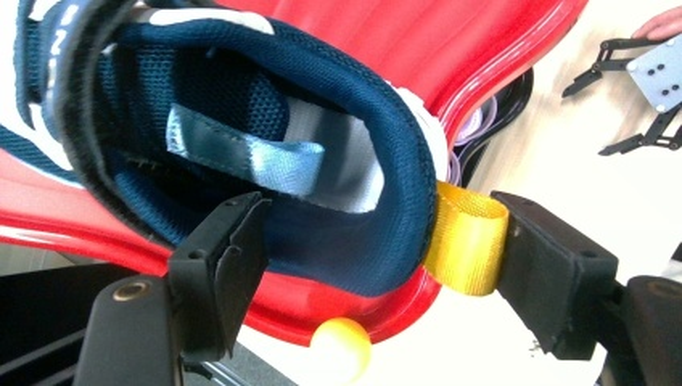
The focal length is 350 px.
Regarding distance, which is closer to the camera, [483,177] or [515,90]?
[515,90]

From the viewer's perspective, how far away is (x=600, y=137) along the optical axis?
1.376 feet

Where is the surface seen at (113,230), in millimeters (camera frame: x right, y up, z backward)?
(-120, -20, -182)

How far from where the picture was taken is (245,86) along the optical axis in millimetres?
103

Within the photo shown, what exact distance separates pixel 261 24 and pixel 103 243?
0.160 metres

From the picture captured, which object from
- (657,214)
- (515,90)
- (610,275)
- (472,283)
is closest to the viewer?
(610,275)

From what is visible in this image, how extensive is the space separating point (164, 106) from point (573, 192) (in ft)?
1.553

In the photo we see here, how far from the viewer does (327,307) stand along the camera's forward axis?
0.199 metres

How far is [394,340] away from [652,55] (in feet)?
1.450

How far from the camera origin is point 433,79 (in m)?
0.192

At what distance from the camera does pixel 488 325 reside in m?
0.469

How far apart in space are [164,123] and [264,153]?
0.103ft

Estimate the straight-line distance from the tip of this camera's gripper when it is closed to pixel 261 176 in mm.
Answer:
39

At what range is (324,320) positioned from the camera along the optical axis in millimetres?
199

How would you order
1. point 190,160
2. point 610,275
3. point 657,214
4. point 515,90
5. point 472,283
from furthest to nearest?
point 657,214
point 515,90
point 190,160
point 472,283
point 610,275

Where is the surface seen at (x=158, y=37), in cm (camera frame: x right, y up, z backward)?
(-4.0, 3.4, -7.6)

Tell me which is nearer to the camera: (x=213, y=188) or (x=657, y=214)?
(x=213, y=188)

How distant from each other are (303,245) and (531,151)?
16.87 inches

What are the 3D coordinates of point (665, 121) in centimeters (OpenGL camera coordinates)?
(33.2, 7.4, -35.6)

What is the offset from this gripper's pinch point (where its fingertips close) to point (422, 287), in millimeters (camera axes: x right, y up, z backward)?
(34, -43, -73)

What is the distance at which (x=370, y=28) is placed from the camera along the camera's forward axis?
8.02 inches

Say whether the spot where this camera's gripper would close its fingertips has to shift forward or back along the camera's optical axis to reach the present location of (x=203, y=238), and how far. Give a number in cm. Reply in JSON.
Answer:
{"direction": "back", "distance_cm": 4.0}

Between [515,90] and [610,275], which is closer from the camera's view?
[610,275]

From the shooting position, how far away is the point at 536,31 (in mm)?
166

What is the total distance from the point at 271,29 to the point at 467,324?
1.610 feet

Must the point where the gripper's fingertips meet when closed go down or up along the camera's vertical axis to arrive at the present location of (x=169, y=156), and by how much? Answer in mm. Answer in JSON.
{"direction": "up", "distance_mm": 20}

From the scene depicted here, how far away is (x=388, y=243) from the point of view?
0.323 ft
